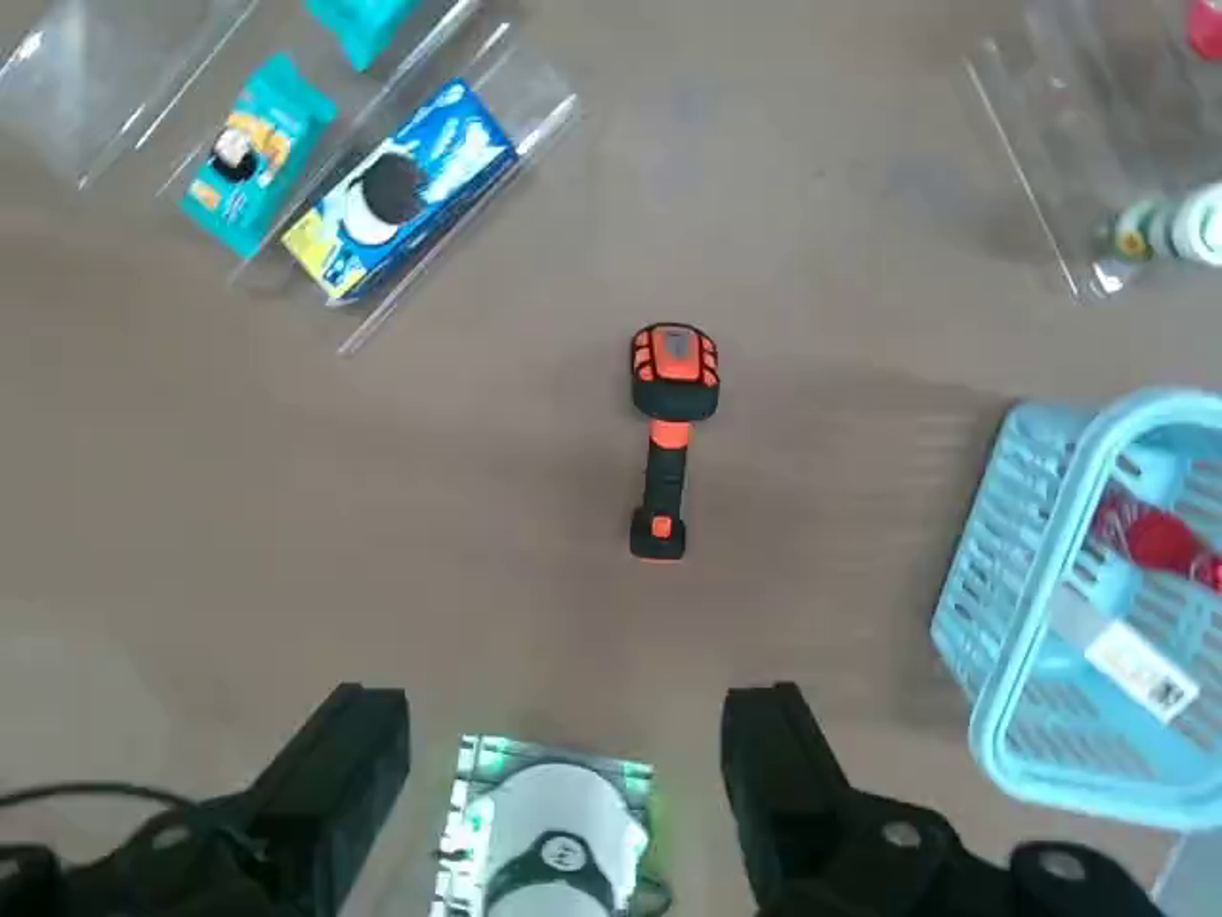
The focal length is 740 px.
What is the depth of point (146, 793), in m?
0.77
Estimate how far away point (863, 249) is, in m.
0.63
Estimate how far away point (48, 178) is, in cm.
61.2
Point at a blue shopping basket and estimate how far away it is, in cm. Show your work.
Pixel: (1066, 740)
Opposite edges: (1076, 411), (1076, 810)
Size in pixels = 810 − 411 = 399 px
True size ≈ 30.9 cm
Distance = focal length × true size ÷ size in pixels = 740 × 30.9 ÷ 399 = 57.3 cm
